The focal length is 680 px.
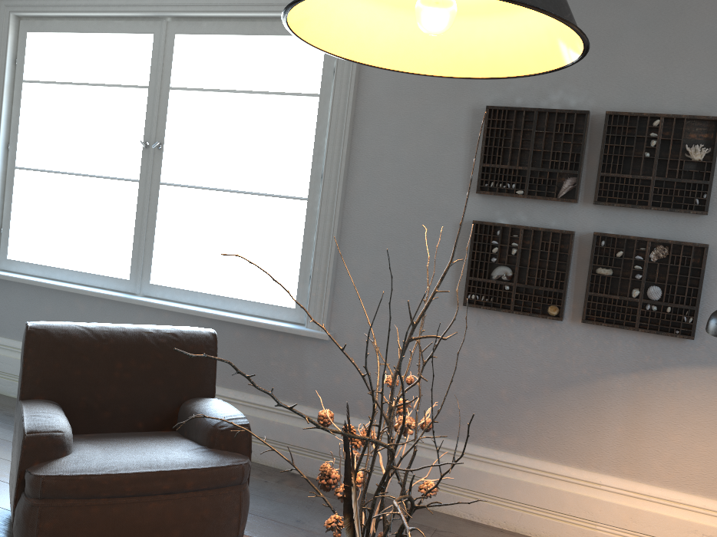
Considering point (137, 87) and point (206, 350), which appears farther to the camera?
point (137, 87)

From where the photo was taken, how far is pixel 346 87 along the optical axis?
352 centimetres

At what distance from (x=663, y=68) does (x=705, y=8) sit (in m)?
0.29

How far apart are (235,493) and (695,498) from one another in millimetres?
1984

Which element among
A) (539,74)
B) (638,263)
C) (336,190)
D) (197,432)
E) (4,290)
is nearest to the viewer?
(539,74)

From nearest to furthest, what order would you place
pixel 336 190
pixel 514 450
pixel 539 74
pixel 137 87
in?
1. pixel 539 74
2. pixel 514 450
3. pixel 336 190
4. pixel 137 87

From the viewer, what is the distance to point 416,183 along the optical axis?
3.41m

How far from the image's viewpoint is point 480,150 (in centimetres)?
329

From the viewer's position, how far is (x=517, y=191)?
125 inches

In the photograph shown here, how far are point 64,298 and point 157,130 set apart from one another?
122cm

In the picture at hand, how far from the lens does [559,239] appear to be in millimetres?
3134

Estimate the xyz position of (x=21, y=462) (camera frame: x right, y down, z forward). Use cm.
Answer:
(-110, 64, 225)

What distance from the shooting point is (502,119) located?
3.18 metres

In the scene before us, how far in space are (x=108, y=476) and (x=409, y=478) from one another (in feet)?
5.35

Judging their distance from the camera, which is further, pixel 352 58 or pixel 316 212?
pixel 316 212

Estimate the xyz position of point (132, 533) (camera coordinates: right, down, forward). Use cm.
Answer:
(-74, 87, 224)

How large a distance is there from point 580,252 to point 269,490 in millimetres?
1889

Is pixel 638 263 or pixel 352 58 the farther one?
pixel 638 263

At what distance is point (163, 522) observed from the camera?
2287mm

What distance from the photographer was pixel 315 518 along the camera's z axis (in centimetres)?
310

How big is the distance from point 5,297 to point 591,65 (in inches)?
149

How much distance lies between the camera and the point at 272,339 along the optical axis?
3723mm

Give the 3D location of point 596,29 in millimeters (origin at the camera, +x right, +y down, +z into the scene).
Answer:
(1085, -1088, 3086)
